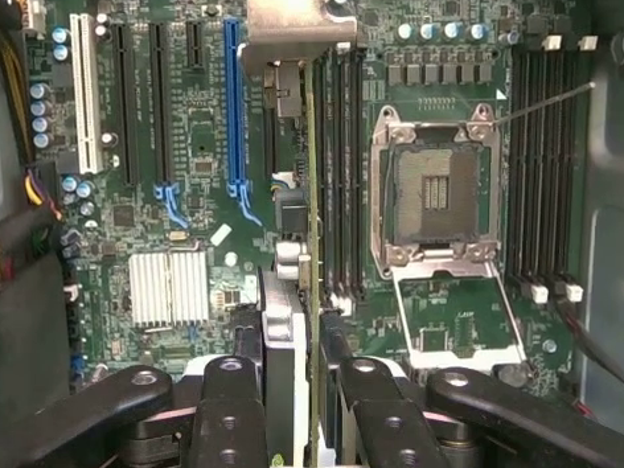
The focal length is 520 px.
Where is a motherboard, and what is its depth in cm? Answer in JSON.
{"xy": [179, 152], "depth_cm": 29.9}
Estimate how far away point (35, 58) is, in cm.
29.0
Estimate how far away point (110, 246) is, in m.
0.302
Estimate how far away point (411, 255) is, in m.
0.305
